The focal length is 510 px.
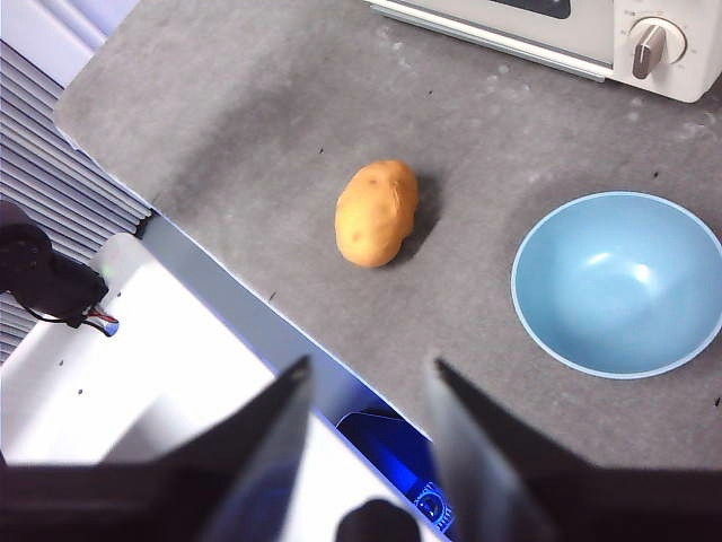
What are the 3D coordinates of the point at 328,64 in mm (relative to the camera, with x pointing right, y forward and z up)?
(-46, 562, 225)

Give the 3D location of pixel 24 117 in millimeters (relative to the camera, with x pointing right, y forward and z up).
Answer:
(-895, 1317, 391)

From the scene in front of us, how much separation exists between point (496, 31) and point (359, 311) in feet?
0.878

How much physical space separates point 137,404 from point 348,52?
1.378 ft

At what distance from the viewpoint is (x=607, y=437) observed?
0.330 metres

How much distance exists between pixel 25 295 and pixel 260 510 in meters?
0.495

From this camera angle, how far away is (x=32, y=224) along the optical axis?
46.1 cm

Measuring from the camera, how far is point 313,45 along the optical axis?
58.5 cm

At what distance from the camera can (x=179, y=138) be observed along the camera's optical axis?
61.3 cm

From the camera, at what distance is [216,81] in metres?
0.627

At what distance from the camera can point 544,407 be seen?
0.352 metres

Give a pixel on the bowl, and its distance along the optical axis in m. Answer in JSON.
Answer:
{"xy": [617, 282], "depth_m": 0.361}

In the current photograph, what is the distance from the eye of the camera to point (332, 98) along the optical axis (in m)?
0.540

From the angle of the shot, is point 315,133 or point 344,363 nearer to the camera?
point 344,363

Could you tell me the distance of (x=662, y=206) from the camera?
0.321 m

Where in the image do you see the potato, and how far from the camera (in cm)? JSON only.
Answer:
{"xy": [377, 212], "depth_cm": 40.0}

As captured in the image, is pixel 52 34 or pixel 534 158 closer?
pixel 534 158

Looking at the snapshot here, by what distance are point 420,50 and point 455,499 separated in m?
0.494

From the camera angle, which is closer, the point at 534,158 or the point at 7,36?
the point at 534,158
